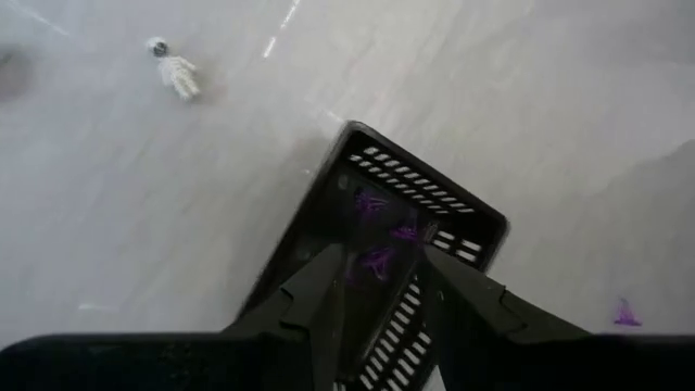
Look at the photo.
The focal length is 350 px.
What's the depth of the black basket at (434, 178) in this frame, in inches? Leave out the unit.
7.4
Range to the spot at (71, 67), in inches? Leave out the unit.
7.3
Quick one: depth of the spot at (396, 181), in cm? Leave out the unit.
21.7
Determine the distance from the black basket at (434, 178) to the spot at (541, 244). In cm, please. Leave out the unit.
14.4
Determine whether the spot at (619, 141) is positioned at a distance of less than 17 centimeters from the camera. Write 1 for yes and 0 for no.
0
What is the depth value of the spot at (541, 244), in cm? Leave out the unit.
27.5
